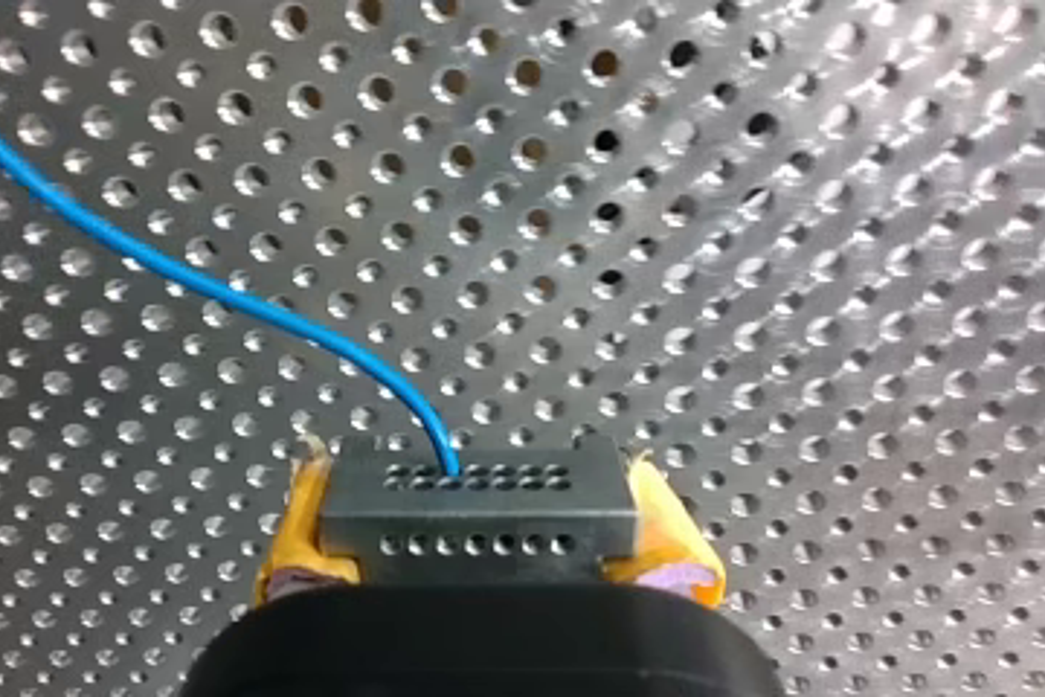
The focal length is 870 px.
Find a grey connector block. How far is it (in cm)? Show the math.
Position in the image: (523, 521)
Opposite edges: (323, 512), (633, 508)
Size in pixels = √((633 - 323)² + (512 - 508)²) = 310 px
Physical size ≈ 4.0 cm
Depth = focal length · physical size / size in pixels = 870 · 4.0 / 310 = 11.2 cm
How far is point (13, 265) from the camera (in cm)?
27.5
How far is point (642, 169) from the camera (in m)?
0.244
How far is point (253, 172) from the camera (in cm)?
25.6
